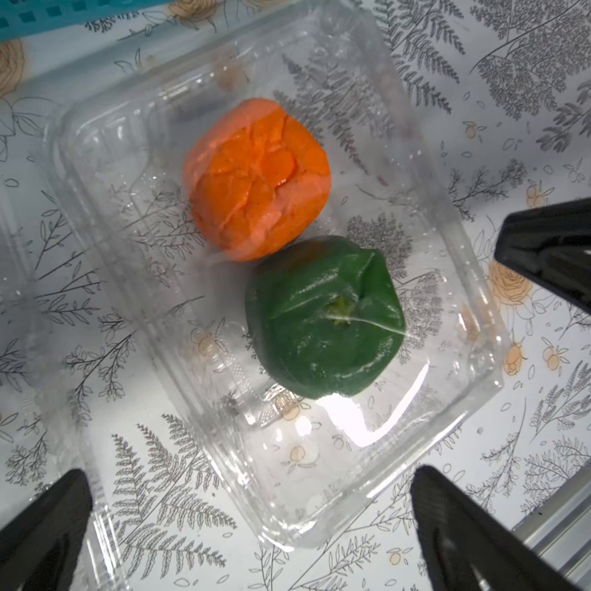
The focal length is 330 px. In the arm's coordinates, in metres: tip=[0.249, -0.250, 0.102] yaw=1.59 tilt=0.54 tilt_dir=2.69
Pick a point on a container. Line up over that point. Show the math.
Container: pixel (305, 458)
Going straight down, the gripper lands at: (204, 396)
Error right in the picture ~ 0.058 m
Error up in the picture ~ -0.038 m
Picture right, in the arm's axes = (cos(yaw), sin(yaw)) = (cos(1.59), sin(1.59)) = (-0.019, 1.000)
Picture up, in the arm's axes = (-sin(yaw), cos(yaw)) = (-1.000, -0.019)
Move = error right * picture right + error up * picture up = 0.058 * (-0.019, 1.000) + (-0.038) * (-1.000, -0.019) = (0.037, 0.059) m
Target = tip + move = (0.249, -0.250) + (0.037, 0.059) = (0.286, -0.191) m
Length of the move = sqrt(0.037**2 + 0.059**2) = 0.070 m
Lined up before the move (within 0.02 m)? 0.070 >= 0.02, so no
